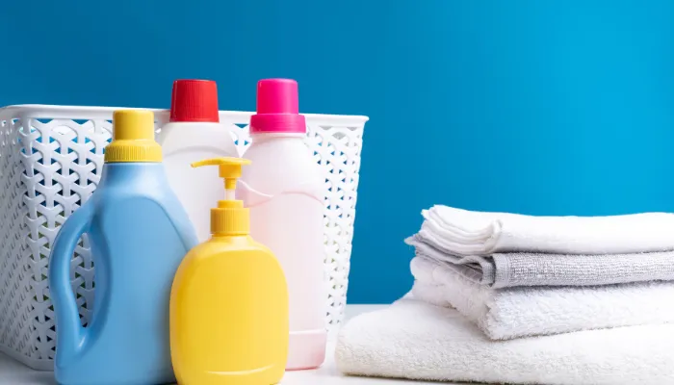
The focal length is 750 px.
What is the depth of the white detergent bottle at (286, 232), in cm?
76.7
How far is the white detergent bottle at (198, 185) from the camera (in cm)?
76.7
